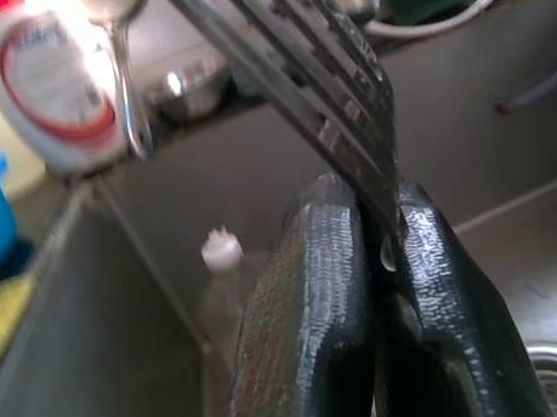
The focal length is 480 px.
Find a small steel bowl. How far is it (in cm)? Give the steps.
Position in the image: (191, 90)
Endpoints: (150, 108), (228, 78)
Apparent size = √((228 − 150)² + (108 − 78)²) = 84 px
Physical size ≈ 7.4 cm
Depth = focal length × physical size / apparent size = 480 × 7.4 / 84 = 42.3 cm
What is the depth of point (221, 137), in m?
0.43
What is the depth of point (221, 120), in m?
0.42
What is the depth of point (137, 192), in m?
0.43
